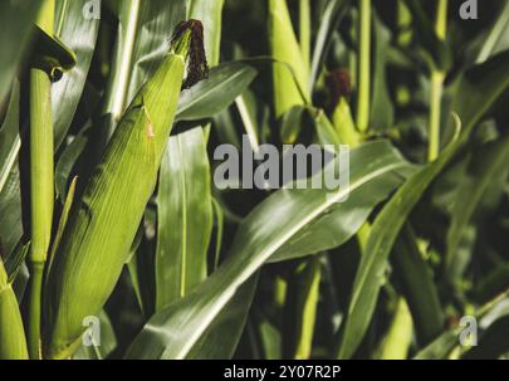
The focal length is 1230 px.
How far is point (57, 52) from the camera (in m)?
0.874
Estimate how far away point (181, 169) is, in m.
1.046
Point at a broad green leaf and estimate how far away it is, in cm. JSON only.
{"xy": [263, 248], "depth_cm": 102.9}
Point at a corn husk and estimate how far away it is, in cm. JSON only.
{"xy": [112, 208], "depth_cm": 88.4}
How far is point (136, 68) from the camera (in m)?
1.006
